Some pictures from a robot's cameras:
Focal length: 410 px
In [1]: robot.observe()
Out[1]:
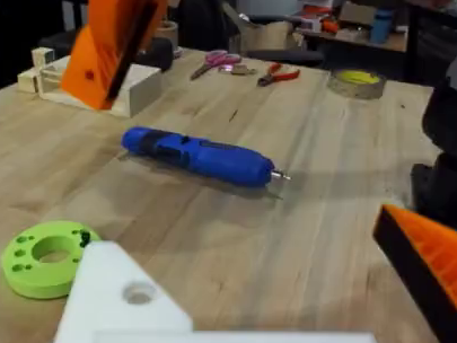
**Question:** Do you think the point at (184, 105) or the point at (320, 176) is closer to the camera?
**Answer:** the point at (320, 176)

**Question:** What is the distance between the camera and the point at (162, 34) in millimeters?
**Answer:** 929 mm

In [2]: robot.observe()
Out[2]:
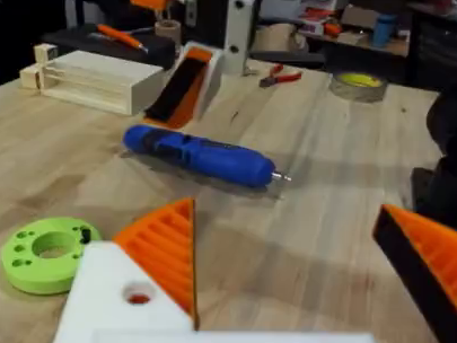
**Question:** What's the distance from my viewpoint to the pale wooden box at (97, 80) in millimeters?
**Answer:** 671 mm

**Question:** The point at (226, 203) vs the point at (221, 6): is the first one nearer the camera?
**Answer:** no

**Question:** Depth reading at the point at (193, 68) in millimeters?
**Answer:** 337 mm

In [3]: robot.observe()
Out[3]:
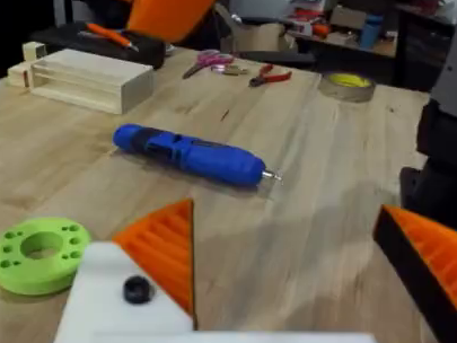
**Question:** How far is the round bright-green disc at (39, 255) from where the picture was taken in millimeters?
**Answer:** 369 mm

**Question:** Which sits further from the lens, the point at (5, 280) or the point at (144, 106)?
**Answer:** the point at (144, 106)

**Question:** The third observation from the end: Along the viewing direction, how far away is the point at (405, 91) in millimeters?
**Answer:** 875 mm

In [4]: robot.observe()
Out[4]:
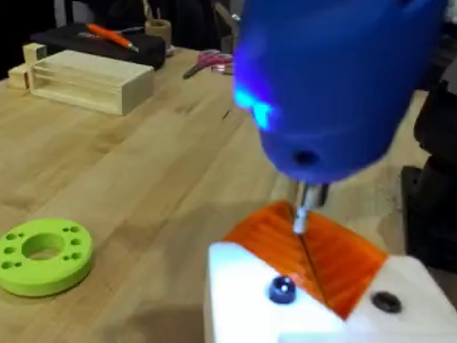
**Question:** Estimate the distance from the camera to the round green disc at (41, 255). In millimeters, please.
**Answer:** 369 mm

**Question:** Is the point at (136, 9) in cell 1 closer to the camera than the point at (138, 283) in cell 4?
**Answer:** yes

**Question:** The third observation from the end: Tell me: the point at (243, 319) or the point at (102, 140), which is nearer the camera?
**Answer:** the point at (243, 319)

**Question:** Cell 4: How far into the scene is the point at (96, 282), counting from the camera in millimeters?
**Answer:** 356 mm

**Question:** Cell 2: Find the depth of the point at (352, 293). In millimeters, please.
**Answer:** 386 mm

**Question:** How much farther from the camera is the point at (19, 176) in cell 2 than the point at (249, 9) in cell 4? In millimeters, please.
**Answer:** 393 mm

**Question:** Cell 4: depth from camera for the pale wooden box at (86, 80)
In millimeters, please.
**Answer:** 666 mm

